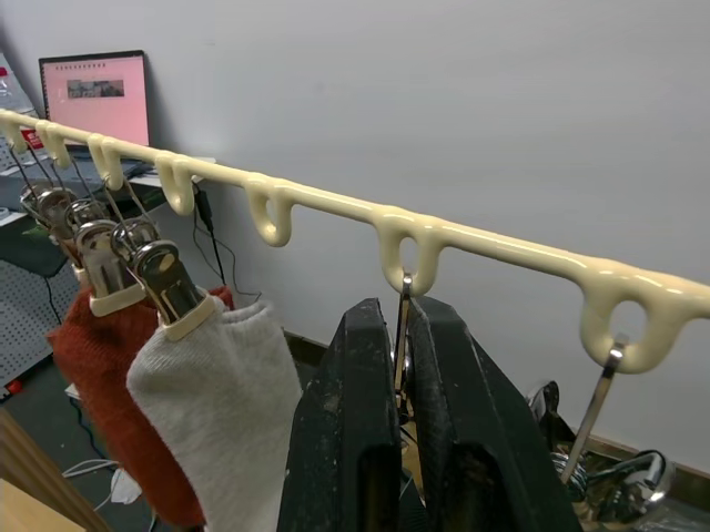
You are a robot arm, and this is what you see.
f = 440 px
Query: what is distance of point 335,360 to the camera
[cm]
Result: 7.5
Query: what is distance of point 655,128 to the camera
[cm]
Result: 54.2
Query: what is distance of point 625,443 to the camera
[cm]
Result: 83.2
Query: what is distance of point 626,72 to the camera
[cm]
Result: 52.6
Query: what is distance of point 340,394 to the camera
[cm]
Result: 6.7
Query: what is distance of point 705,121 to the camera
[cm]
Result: 51.5
